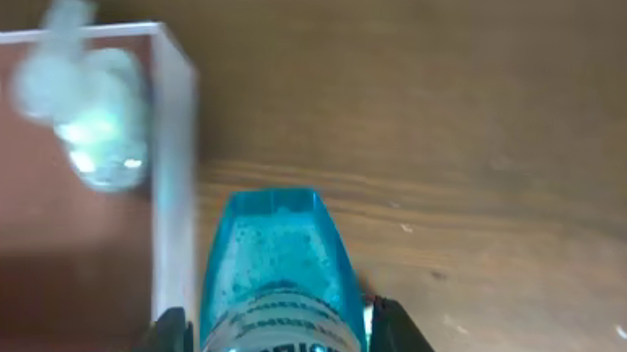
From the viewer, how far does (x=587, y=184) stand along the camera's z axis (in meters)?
0.376

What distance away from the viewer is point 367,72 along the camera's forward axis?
1.261 feet

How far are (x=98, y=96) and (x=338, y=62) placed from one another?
0.634 feet

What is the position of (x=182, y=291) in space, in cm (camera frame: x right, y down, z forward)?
(-8.3, 7.3, 33.0)

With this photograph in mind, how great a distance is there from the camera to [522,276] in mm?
370

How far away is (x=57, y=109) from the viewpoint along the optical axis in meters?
0.219

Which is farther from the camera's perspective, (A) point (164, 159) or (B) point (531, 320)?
(B) point (531, 320)

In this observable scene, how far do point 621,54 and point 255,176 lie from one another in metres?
0.269

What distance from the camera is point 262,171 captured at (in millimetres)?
377

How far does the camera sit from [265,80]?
1.260 feet

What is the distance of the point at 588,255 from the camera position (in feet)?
1.217

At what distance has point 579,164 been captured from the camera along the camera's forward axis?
377 millimetres

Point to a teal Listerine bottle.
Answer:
(270, 284)

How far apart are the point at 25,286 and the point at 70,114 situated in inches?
8.08

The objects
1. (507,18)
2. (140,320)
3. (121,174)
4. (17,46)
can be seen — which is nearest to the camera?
(121,174)

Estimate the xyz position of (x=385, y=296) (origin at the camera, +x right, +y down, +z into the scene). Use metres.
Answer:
(0.047, 0.081, 0.368)

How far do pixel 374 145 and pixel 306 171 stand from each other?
0.169ft

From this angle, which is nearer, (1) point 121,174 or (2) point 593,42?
(1) point 121,174
